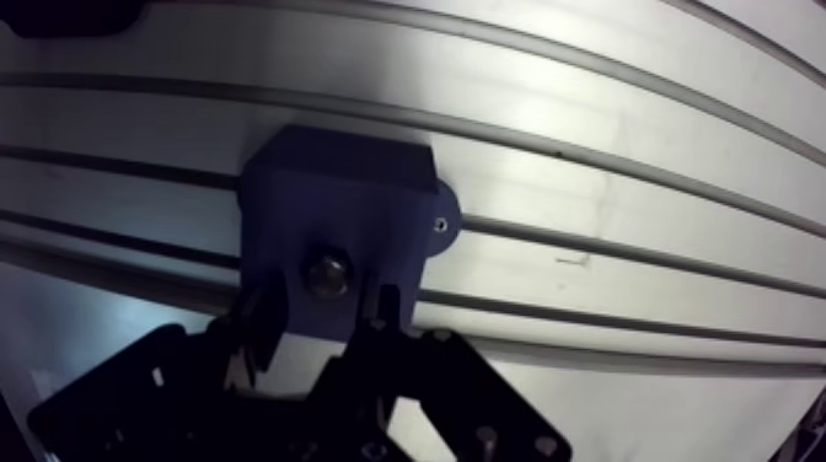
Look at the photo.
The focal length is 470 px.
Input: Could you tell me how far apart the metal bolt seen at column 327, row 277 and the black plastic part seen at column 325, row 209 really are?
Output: 1.0 in
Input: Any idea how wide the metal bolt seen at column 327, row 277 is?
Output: 0.6 in
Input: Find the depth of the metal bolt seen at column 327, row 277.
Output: 6.9 in
